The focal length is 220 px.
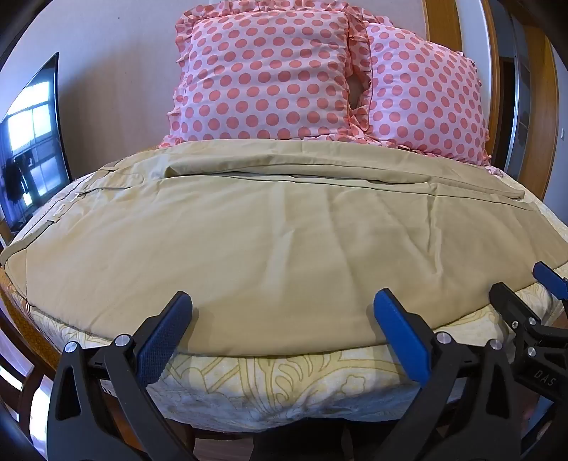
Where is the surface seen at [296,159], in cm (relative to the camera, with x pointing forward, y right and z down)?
(25.6, 1.5, -8.7)

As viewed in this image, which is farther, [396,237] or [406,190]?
[406,190]

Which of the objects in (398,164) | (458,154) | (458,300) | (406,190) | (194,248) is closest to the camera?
(458,300)

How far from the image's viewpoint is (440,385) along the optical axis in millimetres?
40

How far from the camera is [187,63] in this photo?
0.427 m

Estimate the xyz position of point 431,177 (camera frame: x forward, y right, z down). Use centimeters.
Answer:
(25.7, 21.3, -7.7)

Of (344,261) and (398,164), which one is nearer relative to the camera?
(344,261)

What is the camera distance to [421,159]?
0.313 meters

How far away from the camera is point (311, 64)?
0.385 meters

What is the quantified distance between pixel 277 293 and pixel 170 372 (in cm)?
7.4

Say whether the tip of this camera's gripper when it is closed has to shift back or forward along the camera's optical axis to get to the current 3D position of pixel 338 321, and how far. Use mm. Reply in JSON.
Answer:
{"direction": "back", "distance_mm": 29}

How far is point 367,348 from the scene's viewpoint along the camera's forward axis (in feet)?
0.294

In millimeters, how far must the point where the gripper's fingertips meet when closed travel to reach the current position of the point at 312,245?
39

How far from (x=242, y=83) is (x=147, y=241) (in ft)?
1.367

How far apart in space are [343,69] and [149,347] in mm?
588

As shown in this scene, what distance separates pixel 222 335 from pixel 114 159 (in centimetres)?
84.4

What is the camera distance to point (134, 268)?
0.131 metres

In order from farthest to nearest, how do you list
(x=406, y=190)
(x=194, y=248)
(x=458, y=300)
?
(x=406, y=190)
(x=194, y=248)
(x=458, y=300)

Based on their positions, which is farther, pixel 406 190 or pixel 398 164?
pixel 398 164

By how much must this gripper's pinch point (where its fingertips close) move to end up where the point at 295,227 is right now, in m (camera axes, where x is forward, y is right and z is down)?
(0.041, 0.010, -0.037)

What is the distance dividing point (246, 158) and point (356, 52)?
0.481 metres

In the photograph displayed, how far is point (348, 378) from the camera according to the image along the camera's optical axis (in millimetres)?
79

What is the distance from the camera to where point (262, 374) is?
0.083m

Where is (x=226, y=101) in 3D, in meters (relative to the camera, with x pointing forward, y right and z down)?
(0.412, -0.126, -0.285)

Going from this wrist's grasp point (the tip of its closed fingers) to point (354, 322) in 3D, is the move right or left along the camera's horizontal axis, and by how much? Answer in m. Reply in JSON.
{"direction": "right", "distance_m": 0.036}

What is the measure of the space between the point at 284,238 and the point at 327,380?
0.338 ft

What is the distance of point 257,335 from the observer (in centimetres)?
9.8
